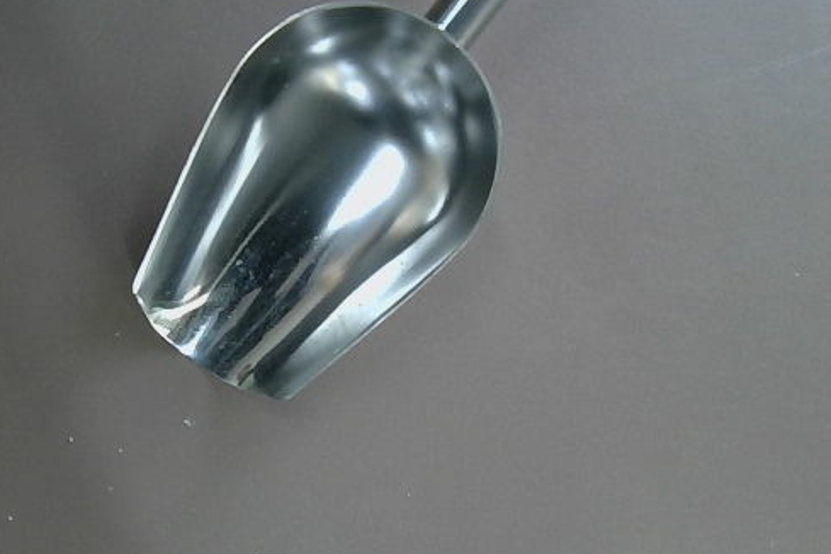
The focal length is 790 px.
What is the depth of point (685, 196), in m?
0.322
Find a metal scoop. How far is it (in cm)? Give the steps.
Pixel: (335, 180)
Endpoints: (250, 51), (492, 177)
Apparent span = √((492 - 250)² + (177 - 51)²) = 273 px
True span ≈ 9.1 cm
Depth = focal length · true span / apparent span = 790 · 9.1 / 273 = 26.3 cm
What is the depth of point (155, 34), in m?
0.291
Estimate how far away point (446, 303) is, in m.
0.312
